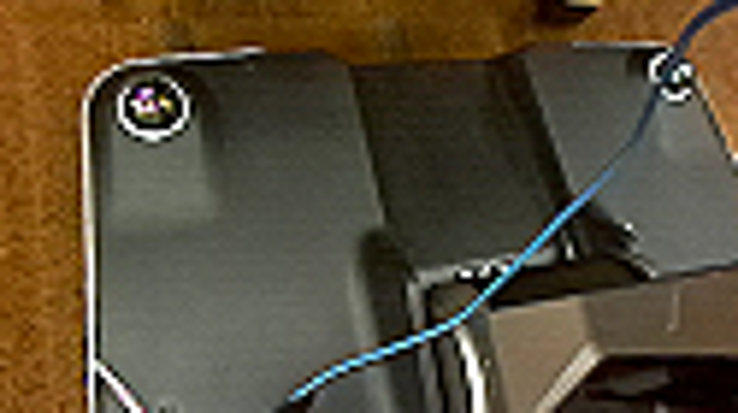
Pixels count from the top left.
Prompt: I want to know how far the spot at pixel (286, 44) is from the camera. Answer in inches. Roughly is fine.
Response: 32 inches.

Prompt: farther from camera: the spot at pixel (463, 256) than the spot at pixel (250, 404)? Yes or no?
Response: Yes.

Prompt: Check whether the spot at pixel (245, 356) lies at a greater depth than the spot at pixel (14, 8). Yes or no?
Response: No.

